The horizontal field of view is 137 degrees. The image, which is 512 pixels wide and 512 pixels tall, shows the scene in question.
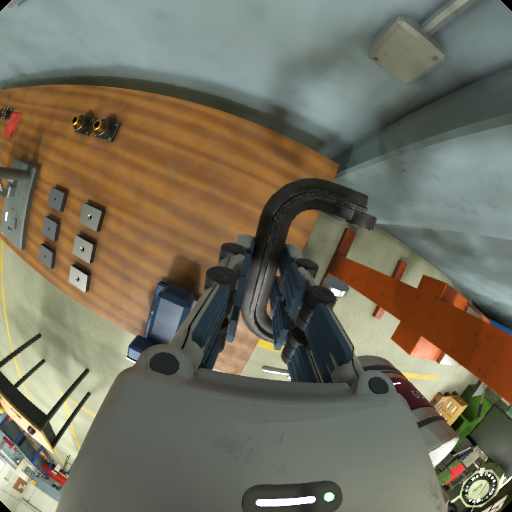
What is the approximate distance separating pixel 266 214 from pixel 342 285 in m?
0.082

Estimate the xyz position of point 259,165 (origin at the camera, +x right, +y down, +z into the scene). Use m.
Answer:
(0.009, -0.226, 0.501)

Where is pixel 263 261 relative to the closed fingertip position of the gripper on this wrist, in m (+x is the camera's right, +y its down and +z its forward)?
(0.001, -0.013, -0.001)

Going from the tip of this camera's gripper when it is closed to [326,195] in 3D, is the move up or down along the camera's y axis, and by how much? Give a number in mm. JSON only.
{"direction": "up", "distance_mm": 55}

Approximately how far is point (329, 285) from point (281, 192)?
77 millimetres

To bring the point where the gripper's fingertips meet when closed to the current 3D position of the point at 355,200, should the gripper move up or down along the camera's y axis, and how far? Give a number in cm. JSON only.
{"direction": "up", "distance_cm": 5.4}

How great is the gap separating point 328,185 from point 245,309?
0.372 feet

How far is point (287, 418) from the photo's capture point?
37 millimetres

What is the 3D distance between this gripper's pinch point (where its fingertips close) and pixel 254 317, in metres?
0.039

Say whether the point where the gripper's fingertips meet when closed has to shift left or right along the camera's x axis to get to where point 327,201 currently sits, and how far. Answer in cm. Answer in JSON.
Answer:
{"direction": "right", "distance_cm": 4.2}

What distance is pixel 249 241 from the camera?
0.142 metres

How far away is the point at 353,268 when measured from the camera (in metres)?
1.139

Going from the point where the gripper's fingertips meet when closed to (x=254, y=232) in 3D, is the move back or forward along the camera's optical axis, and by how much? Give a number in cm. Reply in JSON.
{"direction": "forward", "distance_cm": 38.2}

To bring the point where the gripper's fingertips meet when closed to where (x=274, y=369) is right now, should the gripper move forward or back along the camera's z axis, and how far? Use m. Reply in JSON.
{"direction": "forward", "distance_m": 0.055}

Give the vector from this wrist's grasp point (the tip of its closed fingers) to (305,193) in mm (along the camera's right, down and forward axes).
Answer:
(26, -56, -21)

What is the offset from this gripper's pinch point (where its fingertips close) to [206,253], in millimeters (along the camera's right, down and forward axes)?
(-130, -23, 383)

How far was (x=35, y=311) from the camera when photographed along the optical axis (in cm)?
136.0

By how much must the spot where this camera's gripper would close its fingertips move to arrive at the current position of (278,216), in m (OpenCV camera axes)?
(0.010, -0.042, -0.014)

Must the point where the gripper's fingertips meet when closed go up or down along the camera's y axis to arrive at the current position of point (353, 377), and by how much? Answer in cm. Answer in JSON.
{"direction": "down", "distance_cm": 2.5}

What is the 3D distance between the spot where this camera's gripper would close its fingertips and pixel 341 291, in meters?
0.060
